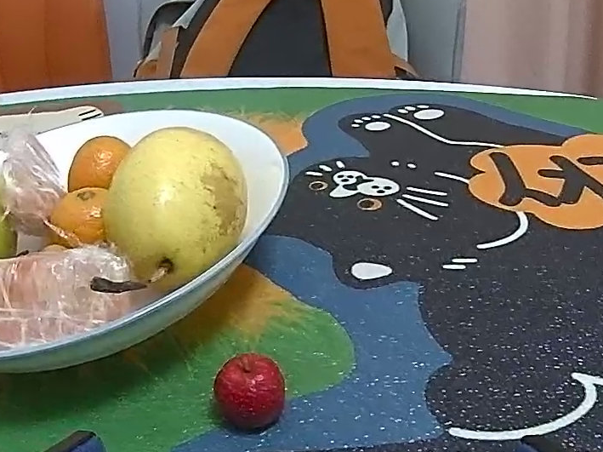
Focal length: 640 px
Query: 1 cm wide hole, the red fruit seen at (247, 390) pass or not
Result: no
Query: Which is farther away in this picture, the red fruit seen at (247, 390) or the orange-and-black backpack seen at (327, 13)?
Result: Depth comparison of the red fruit seen at (247, 390) and the orange-and-black backpack seen at (327, 13): the farther is the orange-and-black backpack.
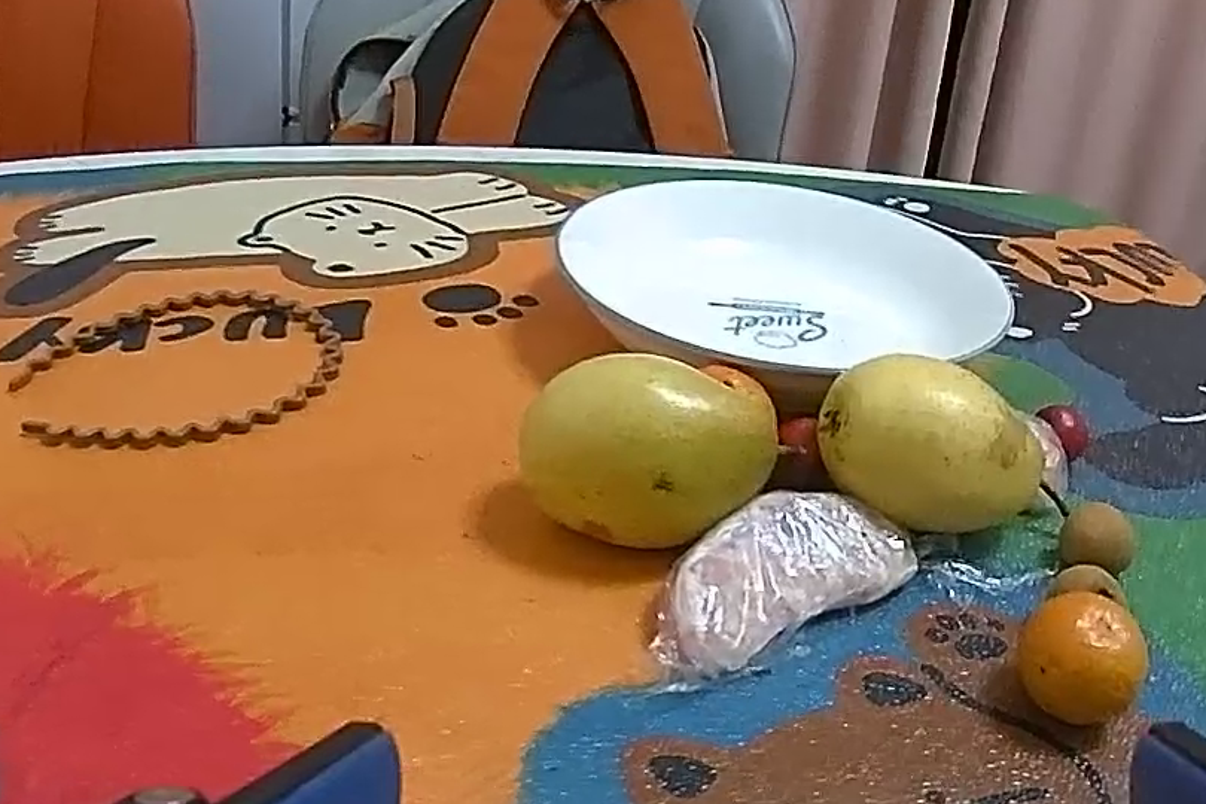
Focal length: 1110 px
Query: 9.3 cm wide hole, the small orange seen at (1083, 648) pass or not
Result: yes
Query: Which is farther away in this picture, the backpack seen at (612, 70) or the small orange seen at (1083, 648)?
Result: Depth comparison of the backpack seen at (612, 70) and the small orange seen at (1083, 648): the farther is the backpack.
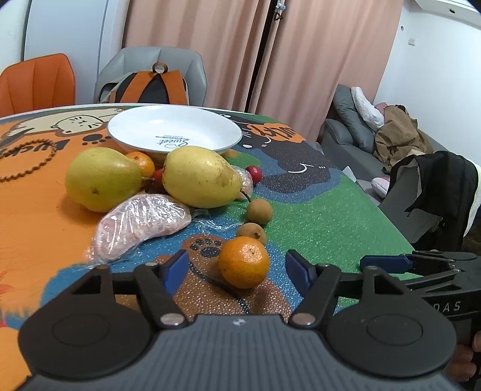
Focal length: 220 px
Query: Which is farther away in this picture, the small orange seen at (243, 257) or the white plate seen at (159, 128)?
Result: Depth comparison of the small orange seen at (243, 257) and the white plate seen at (159, 128): the farther is the white plate.
